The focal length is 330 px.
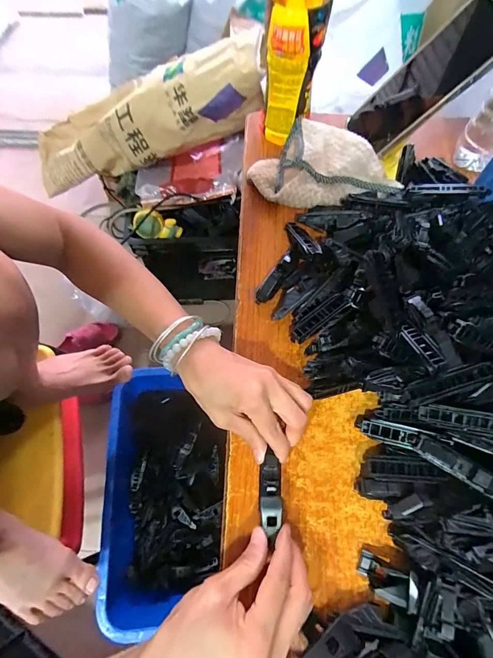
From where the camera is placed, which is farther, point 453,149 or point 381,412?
point 453,149

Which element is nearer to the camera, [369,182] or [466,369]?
[466,369]

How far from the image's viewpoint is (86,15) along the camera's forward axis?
5.969ft

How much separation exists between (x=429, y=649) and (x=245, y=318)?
0.966ft

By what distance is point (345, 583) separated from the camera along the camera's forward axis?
0.879 feet

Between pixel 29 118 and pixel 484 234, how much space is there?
183.1 centimetres

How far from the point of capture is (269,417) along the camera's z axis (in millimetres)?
273

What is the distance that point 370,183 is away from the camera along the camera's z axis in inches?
15.58

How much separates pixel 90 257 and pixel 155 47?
1.089 metres

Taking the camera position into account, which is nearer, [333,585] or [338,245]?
[333,585]

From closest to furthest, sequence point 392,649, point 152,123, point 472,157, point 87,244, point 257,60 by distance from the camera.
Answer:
1. point 392,649
2. point 87,244
3. point 472,157
4. point 257,60
5. point 152,123

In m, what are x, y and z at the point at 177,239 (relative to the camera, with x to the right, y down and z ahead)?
(-0.162, -0.209, 0.775)

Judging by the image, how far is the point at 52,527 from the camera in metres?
0.466

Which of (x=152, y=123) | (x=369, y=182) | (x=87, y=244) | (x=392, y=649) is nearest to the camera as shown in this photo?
(x=392, y=649)

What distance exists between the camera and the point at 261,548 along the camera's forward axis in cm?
25.6

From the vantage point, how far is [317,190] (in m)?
0.408

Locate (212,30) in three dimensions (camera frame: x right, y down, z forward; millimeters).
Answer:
(-99, -860, 955)

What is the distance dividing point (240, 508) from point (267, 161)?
1.329ft

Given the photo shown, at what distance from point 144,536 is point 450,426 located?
0.573m

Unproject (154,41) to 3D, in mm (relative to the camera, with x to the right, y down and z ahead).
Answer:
(-288, -898, 1033)

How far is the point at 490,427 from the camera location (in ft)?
0.871

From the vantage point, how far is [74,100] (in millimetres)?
1525

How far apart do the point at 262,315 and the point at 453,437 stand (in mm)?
210
